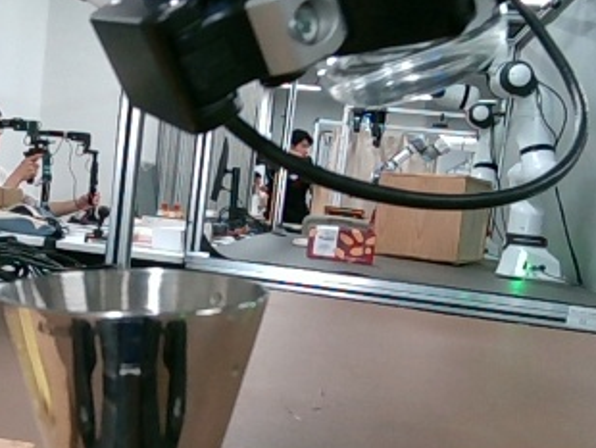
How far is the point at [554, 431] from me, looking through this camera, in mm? 654 mm
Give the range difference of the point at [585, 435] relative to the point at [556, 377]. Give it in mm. -250 mm
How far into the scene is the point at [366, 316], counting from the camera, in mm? 1239 mm
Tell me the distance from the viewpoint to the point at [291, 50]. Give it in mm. 215 mm
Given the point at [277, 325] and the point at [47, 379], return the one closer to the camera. the point at [47, 379]
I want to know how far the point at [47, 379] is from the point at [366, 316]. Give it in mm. 1148 mm
